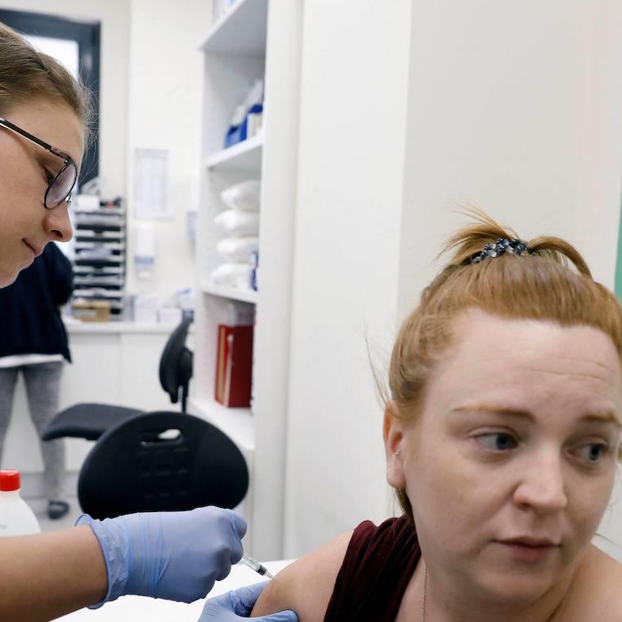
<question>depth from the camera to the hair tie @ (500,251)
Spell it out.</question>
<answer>seventy-eight centimetres</answer>
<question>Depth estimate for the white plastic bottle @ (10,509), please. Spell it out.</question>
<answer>ninety-seven centimetres</answer>
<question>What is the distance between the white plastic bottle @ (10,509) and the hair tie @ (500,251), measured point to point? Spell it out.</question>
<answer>fifty-six centimetres</answer>
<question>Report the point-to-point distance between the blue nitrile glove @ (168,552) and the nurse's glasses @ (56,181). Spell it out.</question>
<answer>thirty-two centimetres</answer>
